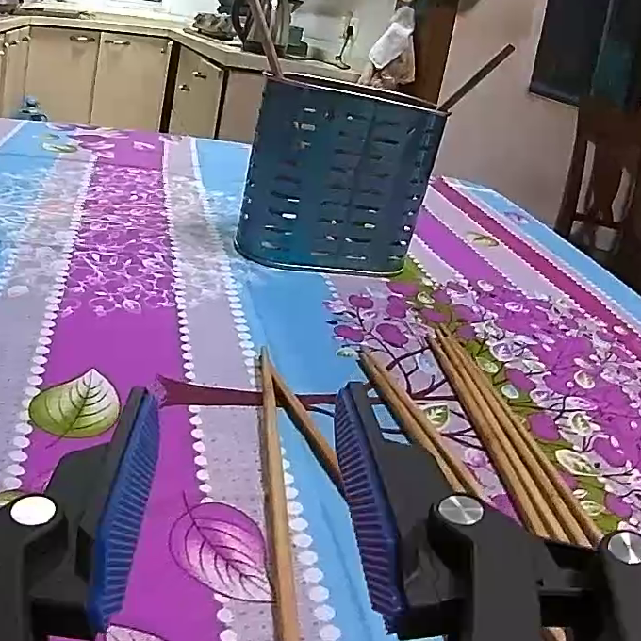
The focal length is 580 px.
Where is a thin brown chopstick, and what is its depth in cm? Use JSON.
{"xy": [274, 497], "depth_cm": 22.9}
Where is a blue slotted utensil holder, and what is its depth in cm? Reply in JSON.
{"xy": [342, 156], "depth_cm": 42.3}
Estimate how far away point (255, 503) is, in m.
0.229
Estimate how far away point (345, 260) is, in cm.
46.0
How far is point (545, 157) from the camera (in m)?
1.842
